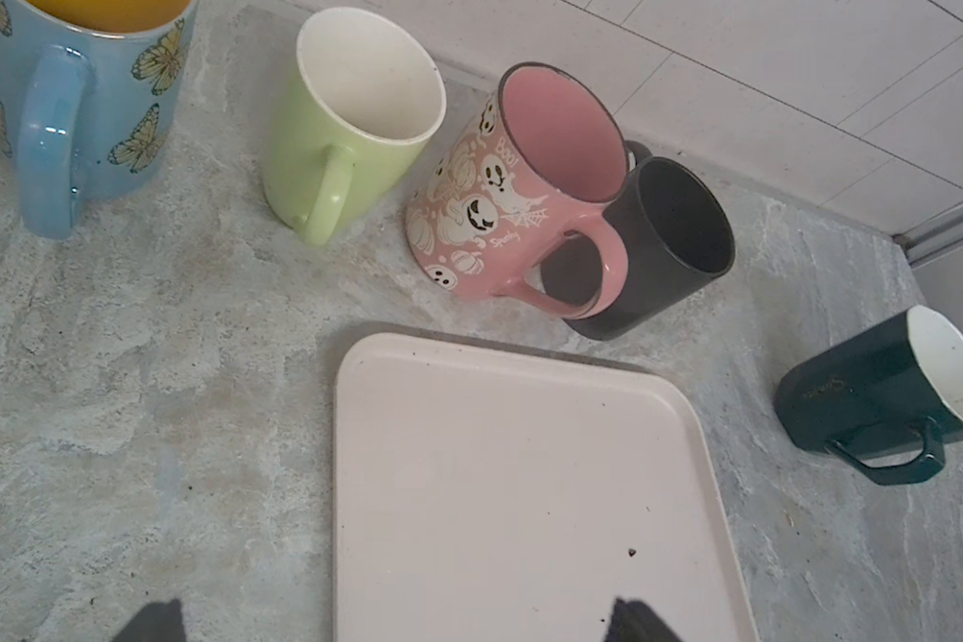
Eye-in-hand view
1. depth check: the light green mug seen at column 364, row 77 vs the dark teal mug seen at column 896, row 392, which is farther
The dark teal mug
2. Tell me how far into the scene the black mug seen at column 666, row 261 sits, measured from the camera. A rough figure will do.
38 centimeters
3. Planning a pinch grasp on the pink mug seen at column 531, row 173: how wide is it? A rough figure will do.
11 centimeters
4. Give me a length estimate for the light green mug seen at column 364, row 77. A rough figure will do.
13 centimeters
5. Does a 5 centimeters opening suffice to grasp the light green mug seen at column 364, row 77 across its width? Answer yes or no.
No
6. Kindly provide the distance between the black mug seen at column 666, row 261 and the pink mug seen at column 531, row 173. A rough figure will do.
12 centimeters
